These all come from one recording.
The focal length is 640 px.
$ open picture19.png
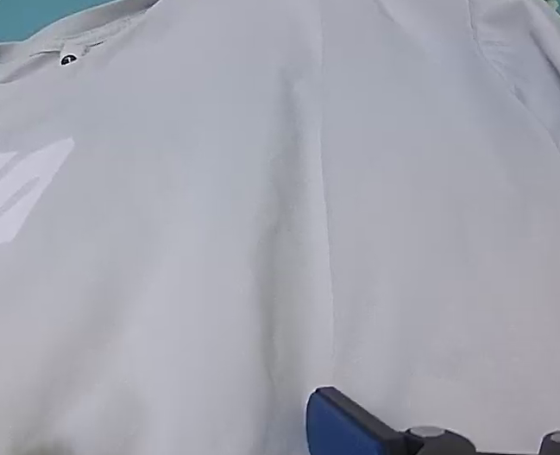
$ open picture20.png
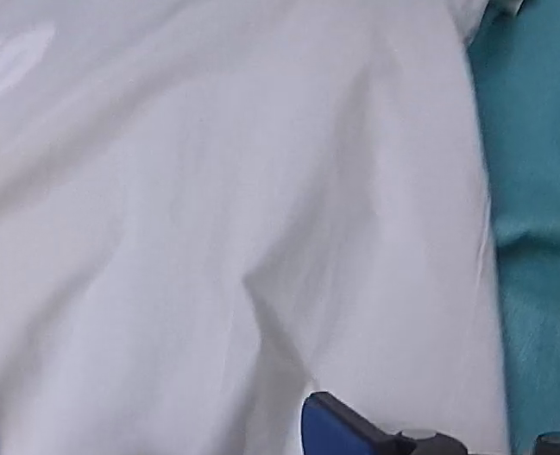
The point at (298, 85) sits 10.8 inches from the camera.
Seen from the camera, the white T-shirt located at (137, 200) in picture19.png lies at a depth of 9.3 inches.
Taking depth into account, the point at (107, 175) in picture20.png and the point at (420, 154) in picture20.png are 5.2 inches apart.
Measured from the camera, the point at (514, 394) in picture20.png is 7.9 inches away.
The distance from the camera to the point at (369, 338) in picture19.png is 6.3 inches.
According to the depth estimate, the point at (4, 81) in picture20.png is 14.3 inches from the camera.
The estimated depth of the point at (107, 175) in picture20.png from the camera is 10.7 inches.
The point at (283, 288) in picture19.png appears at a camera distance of 7.2 inches.
